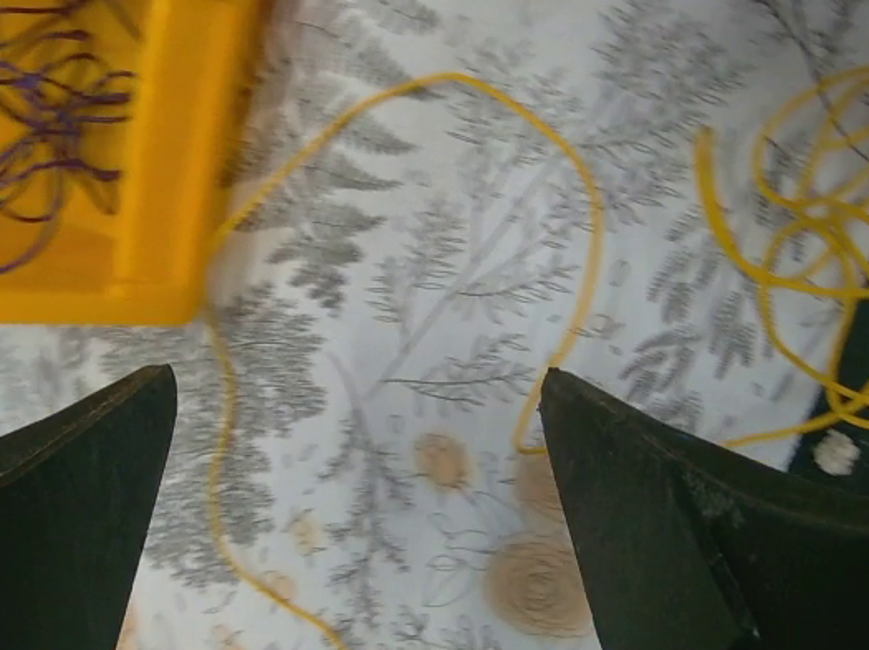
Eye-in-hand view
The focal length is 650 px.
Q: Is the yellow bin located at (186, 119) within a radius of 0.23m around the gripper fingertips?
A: Yes
